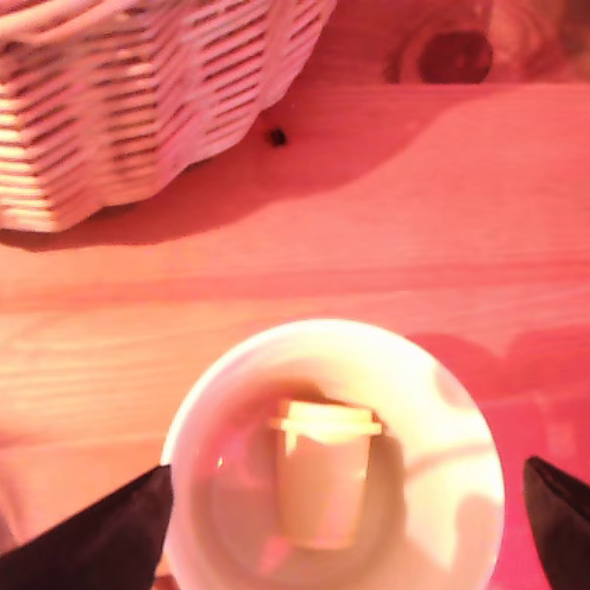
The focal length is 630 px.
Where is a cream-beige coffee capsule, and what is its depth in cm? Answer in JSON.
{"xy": [322, 477], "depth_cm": 18.4}
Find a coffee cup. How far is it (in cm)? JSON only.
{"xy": [427, 406], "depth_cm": 16.7}
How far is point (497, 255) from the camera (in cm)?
26.2
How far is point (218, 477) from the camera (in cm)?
21.3
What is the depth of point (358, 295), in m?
0.25
